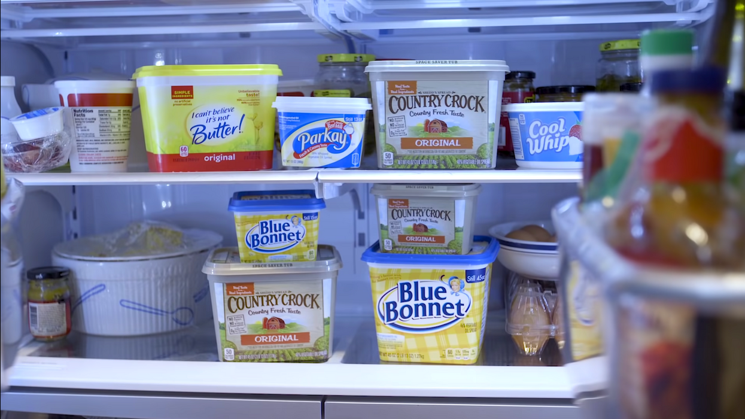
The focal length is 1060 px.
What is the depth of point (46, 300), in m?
1.395
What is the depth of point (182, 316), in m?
1.462
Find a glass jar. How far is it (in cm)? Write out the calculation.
Pixel: (513, 96)
Endpoints: (501, 155), (523, 70)
Size in pixels = √((523 − 501)² + (155 − 70)²) = 88 px
Actual size ≈ 11.1 cm
Depth = focal length × actual size ÷ size in pixels = 1060 × 11.1 ÷ 88 = 133.7 cm
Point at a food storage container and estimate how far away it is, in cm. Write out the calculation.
Pixel: (137, 279)
Endpoints: (70, 287), (201, 272)
Size in pixels = √((201 − 70)² + (287 − 272)²) = 132 px
Actual size ≈ 17.9 cm
Depth = focal length × actual size ÷ size in pixels = 1060 × 17.9 ÷ 132 = 143.7 cm
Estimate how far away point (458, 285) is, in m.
1.301
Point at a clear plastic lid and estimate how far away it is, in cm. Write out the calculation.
Pixel: (234, 266)
Endpoints: (202, 269), (340, 263)
Size in pixels = √((340 − 202)² + (269 − 263)²) = 138 px
Actual size ≈ 17.4 cm
Depth = focal length × actual size ÷ size in pixels = 1060 × 17.4 ÷ 138 = 133.7 cm
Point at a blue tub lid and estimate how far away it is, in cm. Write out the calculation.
Pixel: (472, 258)
Endpoints: (362, 260), (498, 251)
Size in pixels = √((498 − 362)² + (260 − 251)²) = 136 px
Actual size ≈ 16.8 cm
Depth = focal length × actual size ÷ size in pixels = 1060 × 16.8 ÷ 136 = 130.9 cm
